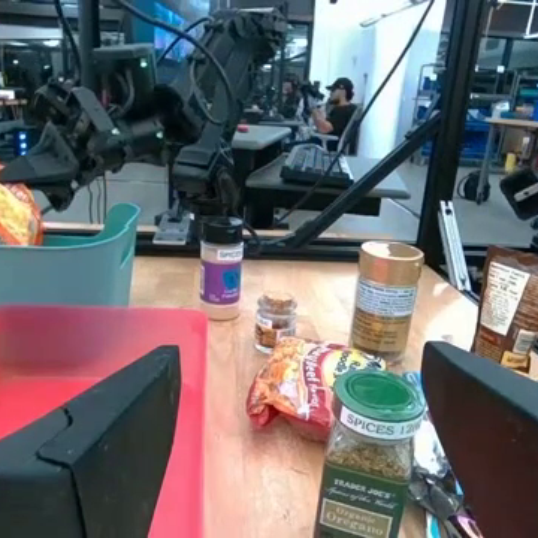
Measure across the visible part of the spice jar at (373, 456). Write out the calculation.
Actual span ≈ 3.9 cm
Endpoints: (328, 450), (412, 462)
Span in the image = √((412 - 328)² + (462 - 450)²) = 85 px
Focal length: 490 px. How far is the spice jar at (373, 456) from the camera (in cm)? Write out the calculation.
Depth = focal length × actual span / span in the image = 490 × 3.9 / 85 = 22.5 cm
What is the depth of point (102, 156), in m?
0.517
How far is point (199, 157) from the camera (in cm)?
66.7
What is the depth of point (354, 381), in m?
0.231
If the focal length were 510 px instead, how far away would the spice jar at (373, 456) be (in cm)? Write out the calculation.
Depth = focal length × actual span / span in the image = 510 × 3.9 / 85 = 23.4 cm
